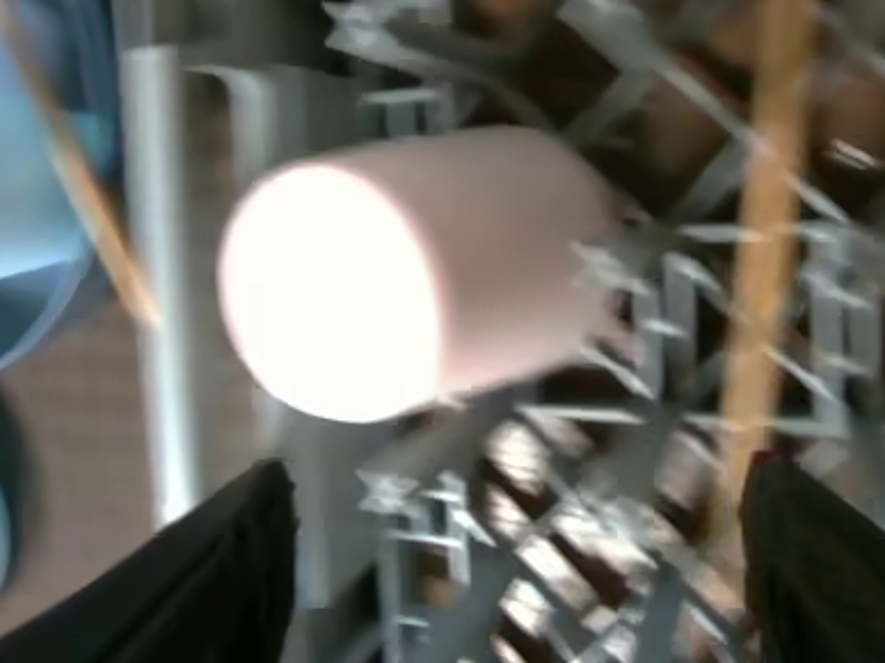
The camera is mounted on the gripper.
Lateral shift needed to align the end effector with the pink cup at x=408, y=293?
left: 1.8 cm
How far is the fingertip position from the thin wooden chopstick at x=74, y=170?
21.3 cm
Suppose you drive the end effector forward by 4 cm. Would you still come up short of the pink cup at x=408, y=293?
yep
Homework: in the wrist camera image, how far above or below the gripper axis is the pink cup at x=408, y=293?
up: 0.3 cm
